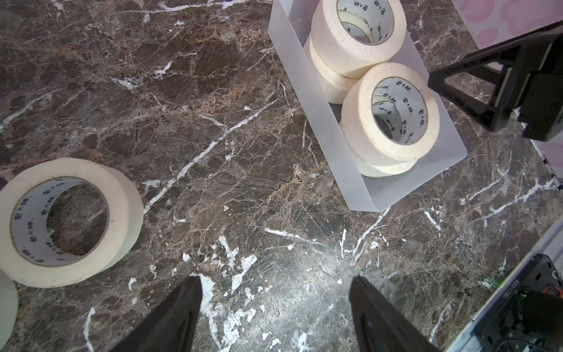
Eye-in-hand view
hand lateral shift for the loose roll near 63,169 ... 20.8 centimetres to the left
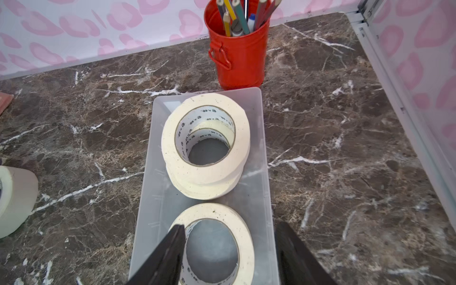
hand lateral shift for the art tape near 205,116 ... 3.4 centimetres to the left
